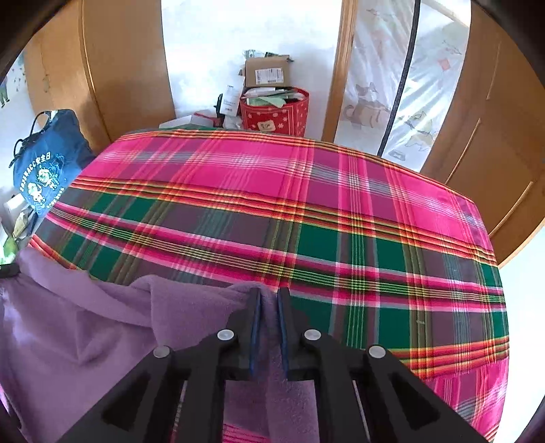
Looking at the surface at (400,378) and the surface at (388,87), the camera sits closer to the surface at (400,378).
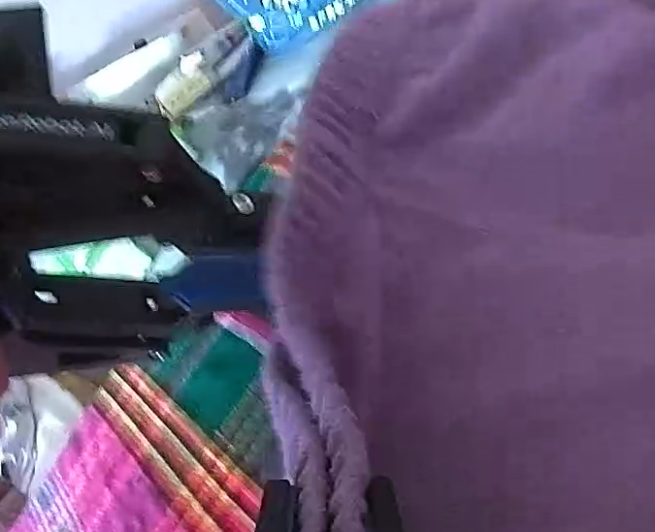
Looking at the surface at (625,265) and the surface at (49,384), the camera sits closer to the surface at (625,265).
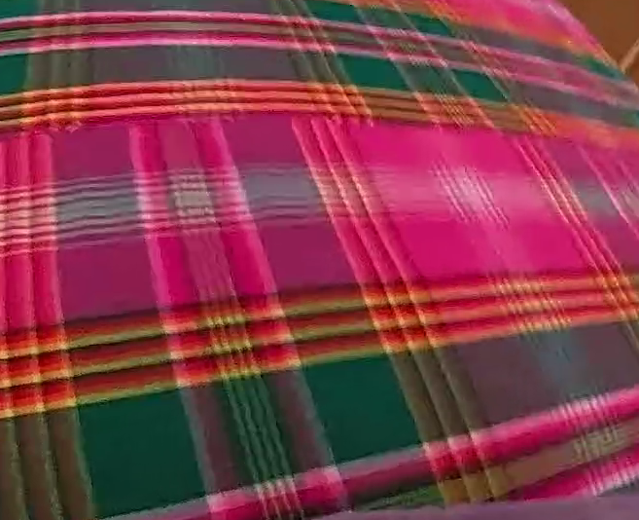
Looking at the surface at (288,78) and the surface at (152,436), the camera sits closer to the surface at (152,436).
